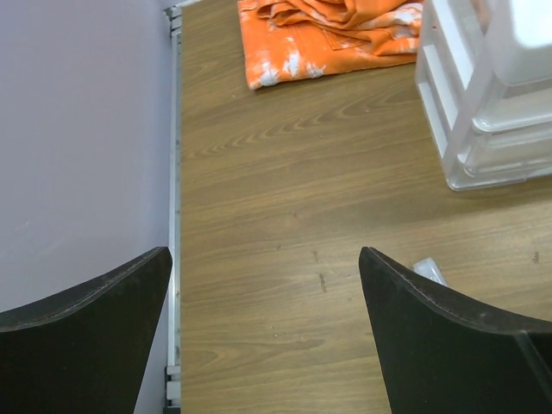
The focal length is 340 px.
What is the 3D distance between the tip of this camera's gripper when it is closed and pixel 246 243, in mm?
307

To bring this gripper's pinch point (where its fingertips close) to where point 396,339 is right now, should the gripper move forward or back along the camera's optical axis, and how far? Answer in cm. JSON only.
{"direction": "back", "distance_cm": 4.4}

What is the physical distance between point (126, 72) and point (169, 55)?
16.5cm

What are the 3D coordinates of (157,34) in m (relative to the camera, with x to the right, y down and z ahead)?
(-0.227, -0.332, 0.628)

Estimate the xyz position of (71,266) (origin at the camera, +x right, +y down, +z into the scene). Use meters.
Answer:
(-0.223, 0.060, 0.361)

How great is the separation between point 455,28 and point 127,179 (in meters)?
0.426

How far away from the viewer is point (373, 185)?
1.386 feet

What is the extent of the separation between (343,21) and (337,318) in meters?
0.379

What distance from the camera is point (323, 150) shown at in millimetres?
457

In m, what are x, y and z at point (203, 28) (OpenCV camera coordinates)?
(-0.133, -0.327, 0.599)

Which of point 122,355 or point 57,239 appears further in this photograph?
point 57,239

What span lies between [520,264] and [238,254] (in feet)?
1.061

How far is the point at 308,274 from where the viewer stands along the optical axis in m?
0.415

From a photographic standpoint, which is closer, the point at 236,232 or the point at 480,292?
the point at 480,292

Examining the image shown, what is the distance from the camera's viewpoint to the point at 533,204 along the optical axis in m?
0.362

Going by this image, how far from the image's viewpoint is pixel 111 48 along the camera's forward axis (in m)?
0.494

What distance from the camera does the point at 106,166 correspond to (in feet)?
1.442

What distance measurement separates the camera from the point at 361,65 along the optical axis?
464 mm

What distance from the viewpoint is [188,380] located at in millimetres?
424

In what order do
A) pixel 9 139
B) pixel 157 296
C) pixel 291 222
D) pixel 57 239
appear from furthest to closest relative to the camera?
pixel 291 222, pixel 57 239, pixel 9 139, pixel 157 296

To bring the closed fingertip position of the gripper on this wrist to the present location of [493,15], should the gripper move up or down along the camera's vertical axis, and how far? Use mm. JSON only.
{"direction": "up", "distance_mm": 130}

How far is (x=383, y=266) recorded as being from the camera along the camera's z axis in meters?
0.119

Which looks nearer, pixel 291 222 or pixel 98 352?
pixel 98 352

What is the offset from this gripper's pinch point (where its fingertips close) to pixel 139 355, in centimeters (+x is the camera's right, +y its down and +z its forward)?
(-4.2, 3.1, -3.3)

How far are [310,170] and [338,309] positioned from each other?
0.182 meters

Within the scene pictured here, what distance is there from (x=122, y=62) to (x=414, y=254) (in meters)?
0.498

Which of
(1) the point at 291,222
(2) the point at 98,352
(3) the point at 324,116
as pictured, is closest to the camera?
(2) the point at 98,352
